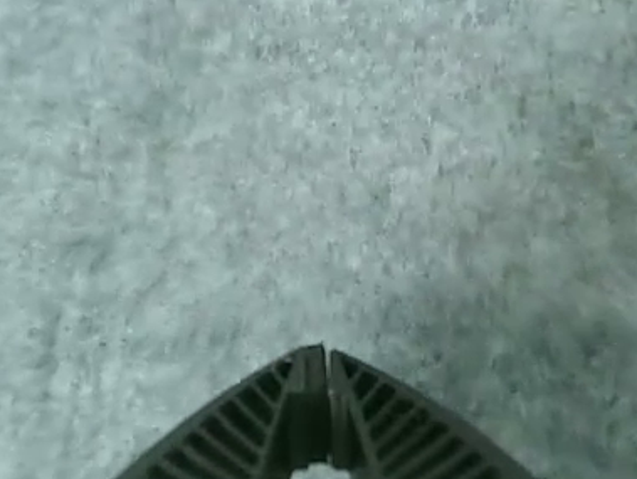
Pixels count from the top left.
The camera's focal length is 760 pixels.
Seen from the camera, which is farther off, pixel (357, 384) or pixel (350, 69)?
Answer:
Pixel (350, 69)
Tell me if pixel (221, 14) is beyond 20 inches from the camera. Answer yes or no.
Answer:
No
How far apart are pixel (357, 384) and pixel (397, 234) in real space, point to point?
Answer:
3.2 inches
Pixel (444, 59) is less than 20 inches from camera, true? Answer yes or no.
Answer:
Yes
